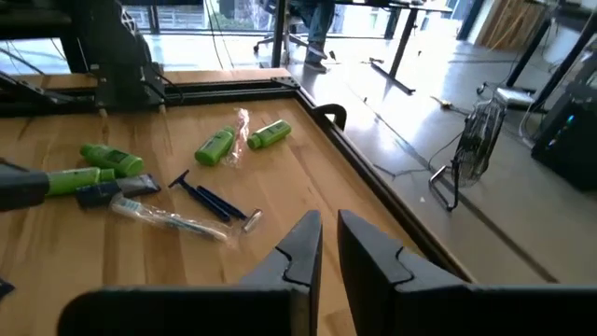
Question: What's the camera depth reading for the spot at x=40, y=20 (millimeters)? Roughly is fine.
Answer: 753

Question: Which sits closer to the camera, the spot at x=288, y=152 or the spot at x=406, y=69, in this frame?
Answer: spot at x=288, y=152

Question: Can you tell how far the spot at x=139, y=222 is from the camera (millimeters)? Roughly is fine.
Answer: 407

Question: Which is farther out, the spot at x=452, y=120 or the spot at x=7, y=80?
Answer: spot at x=452, y=120

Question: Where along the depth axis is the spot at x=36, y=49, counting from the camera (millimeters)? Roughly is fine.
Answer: 2015

